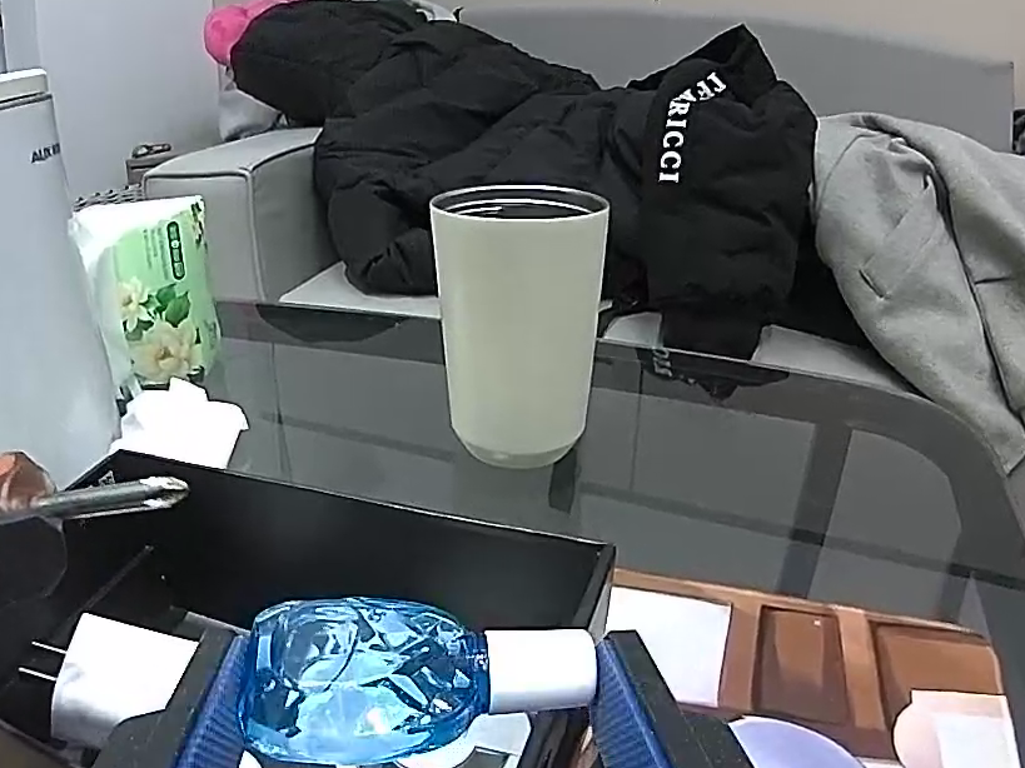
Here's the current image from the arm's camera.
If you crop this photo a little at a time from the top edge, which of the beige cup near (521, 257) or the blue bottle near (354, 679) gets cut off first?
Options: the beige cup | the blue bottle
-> the beige cup
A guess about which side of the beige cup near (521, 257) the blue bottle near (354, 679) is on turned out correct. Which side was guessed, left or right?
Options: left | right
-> left
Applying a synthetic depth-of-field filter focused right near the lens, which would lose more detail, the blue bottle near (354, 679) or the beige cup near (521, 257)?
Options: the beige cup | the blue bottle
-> the beige cup
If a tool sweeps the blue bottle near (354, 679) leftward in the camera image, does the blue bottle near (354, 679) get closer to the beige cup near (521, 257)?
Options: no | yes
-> no
